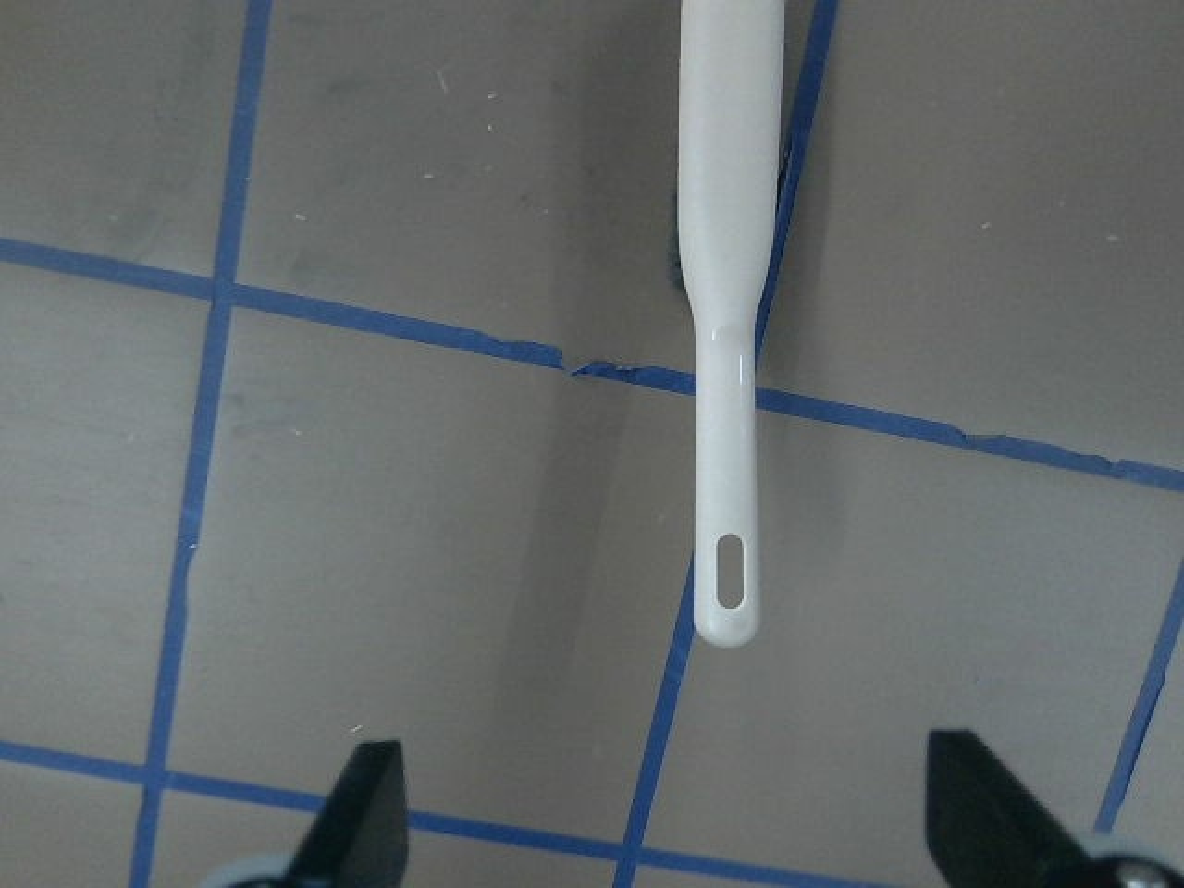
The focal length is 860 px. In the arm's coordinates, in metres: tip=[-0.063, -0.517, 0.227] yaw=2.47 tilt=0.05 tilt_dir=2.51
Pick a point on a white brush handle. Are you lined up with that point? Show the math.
White brush handle: at (733, 37)
Going straight down, the gripper lands at: (597, 517)
Gap right in the image ~ 0.051 m
Gap up in the image ~ 0.191 m
Image right, in the arm's axes = (cos(yaw), sin(yaw)) = (cos(2.47), sin(2.47)) = (-0.783, 0.622)
Image up, in the arm's axes = (-sin(yaw), cos(yaw)) = (-0.622, -0.783)
Move = gap right * image right + gap up * image up = 0.051 * (-0.783, 0.622) + 0.191 * (-0.622, -0.783) = (-0.159, -0.118) m
Goal = tip + move = (-0.063, -0.517) + (-0.159, -0.118) = (-0.222, -0.635) m
Length of the move = sqrt((-0.159)**2 + (-0.118)**2) = 0.198 m
Lined up (within 0.02 m)? 0.198 >= 0.02, so no
